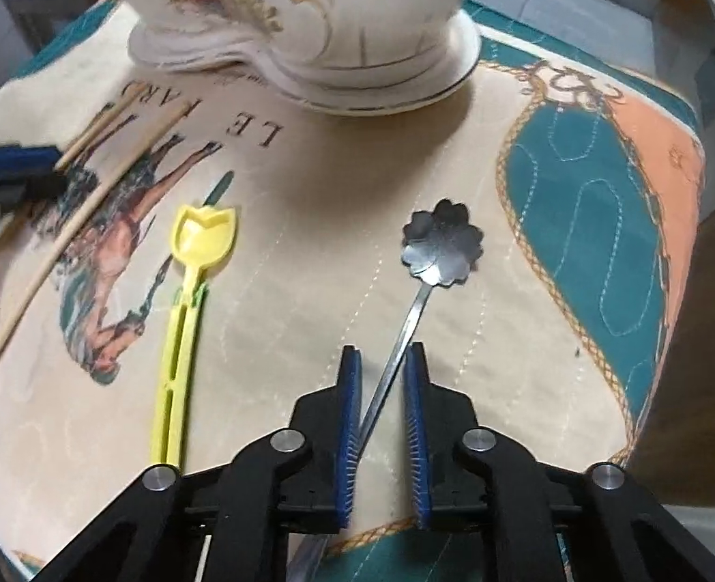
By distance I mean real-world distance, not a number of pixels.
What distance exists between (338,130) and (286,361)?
96mm

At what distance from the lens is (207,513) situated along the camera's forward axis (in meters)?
0.07

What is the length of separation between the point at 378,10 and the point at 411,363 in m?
0.10

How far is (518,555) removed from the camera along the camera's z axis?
5.2 centimetres

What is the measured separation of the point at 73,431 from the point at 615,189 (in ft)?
0.77

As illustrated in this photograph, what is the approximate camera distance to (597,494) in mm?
61

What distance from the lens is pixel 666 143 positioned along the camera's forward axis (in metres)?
0.15

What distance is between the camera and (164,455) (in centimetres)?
12.0

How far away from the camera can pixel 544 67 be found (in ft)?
0.57

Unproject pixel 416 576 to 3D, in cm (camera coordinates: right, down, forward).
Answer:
(1.6, 8.6, 10.4)

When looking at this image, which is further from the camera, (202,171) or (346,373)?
(202,171)

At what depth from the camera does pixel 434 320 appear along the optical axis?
13.4cm

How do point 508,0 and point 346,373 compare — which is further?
point 508,0

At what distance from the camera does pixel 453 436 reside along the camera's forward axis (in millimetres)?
85

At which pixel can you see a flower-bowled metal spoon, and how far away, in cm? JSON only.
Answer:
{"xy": [442, 244], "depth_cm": 14.4}

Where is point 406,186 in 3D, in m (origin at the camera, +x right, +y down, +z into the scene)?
(0.018, -0.039, 0.154)

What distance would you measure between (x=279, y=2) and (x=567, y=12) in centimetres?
133.9

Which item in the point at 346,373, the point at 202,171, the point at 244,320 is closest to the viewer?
the point at 346,373
